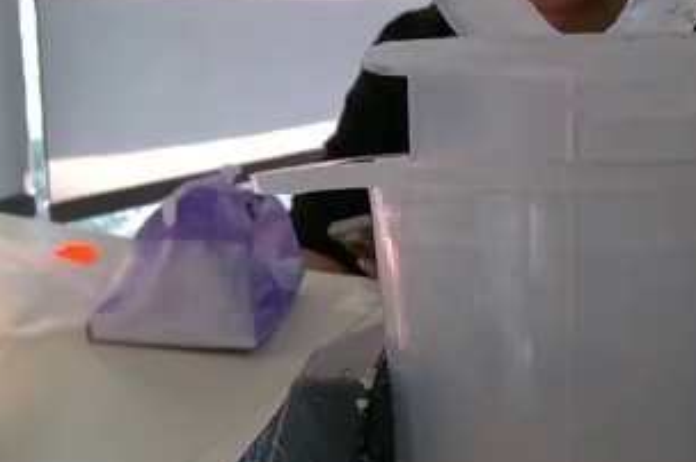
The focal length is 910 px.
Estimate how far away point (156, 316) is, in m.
0.513
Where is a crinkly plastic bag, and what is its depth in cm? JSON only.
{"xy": [211, 275], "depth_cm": 51.3}
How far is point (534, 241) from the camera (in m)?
0.072
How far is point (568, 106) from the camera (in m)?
0.073
